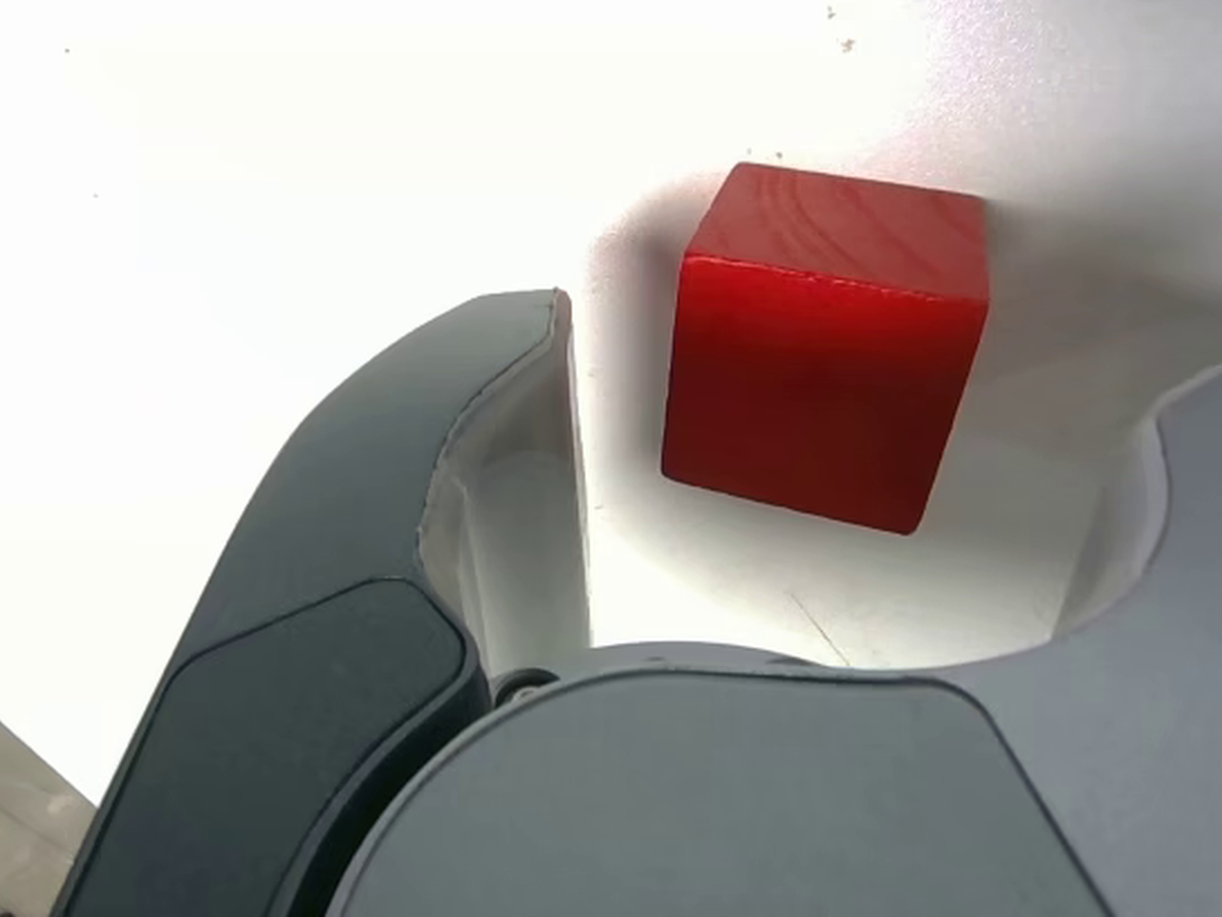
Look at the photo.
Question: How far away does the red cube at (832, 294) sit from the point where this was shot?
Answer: I'd estimate 117 mm.

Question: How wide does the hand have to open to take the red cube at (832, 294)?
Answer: That'd be about 39 mm.

